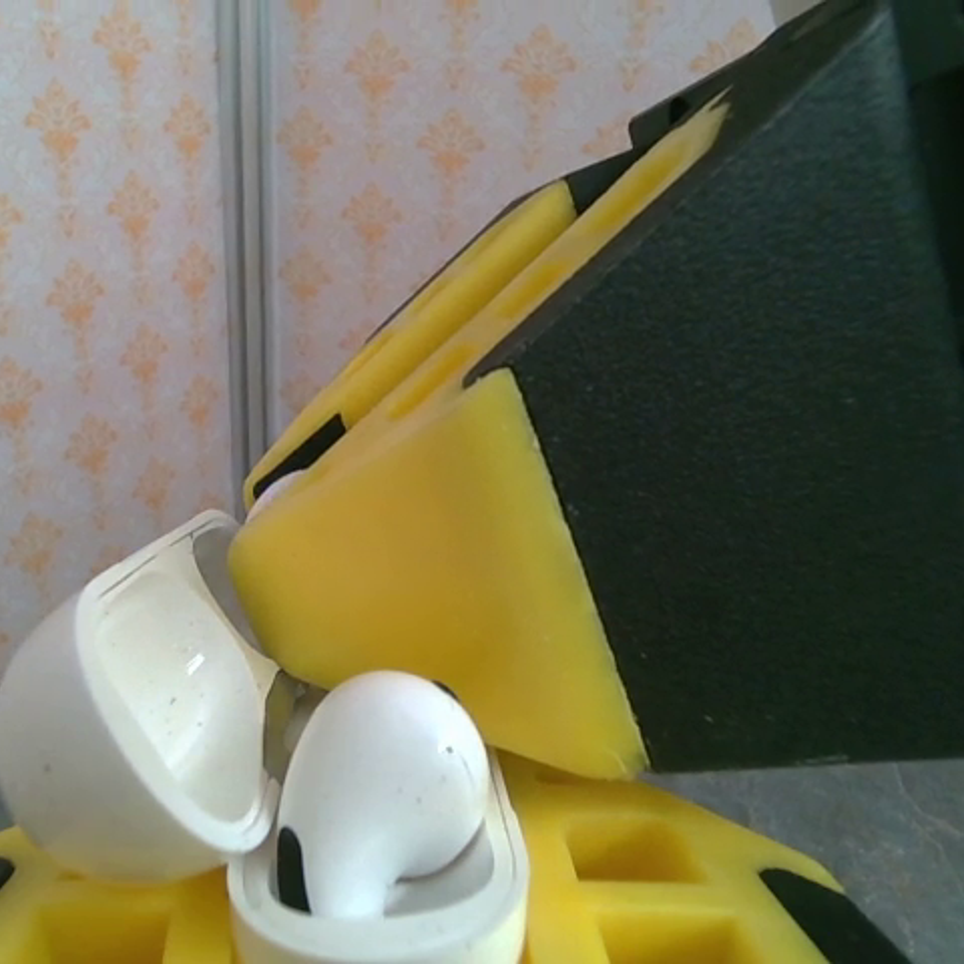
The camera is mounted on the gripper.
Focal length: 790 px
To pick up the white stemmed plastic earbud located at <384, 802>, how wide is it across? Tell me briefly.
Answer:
Looks like 0.6 inches.
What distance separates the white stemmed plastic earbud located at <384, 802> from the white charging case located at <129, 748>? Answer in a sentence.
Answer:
I get 0.8 inches.
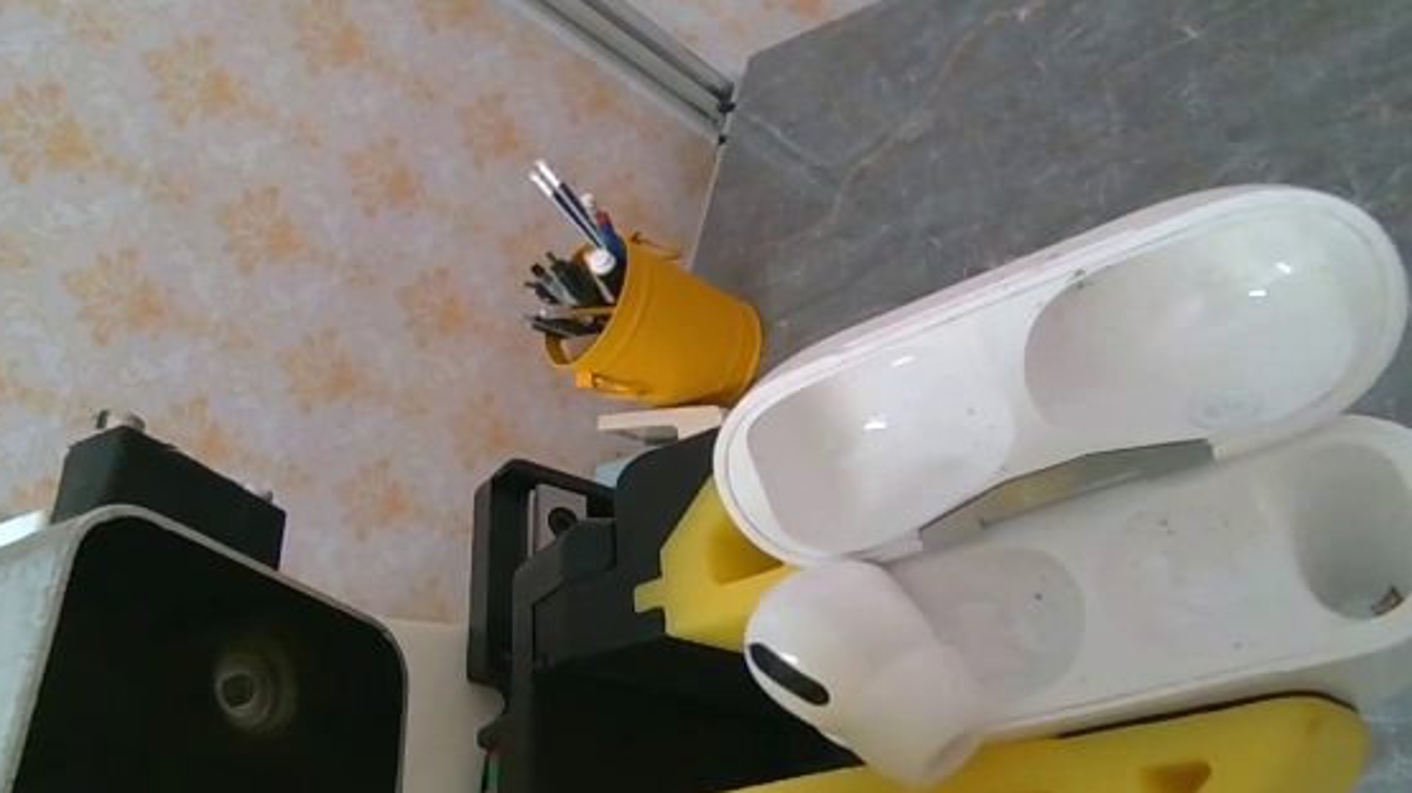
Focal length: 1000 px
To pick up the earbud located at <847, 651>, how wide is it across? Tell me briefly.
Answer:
Looks like 0.5 inches.
